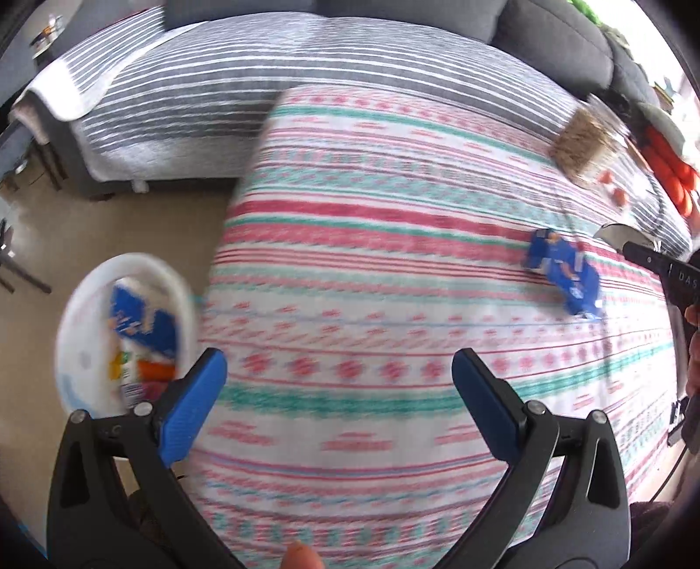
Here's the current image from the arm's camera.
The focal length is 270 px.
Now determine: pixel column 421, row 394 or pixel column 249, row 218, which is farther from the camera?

pixel column 249, row 218

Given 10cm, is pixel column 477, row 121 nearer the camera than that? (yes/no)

no

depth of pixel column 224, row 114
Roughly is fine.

37cm

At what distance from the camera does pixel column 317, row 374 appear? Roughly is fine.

16cm

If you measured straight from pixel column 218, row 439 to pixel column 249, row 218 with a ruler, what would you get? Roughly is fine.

17cm

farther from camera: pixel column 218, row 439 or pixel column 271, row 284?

pixel column 271, row 284

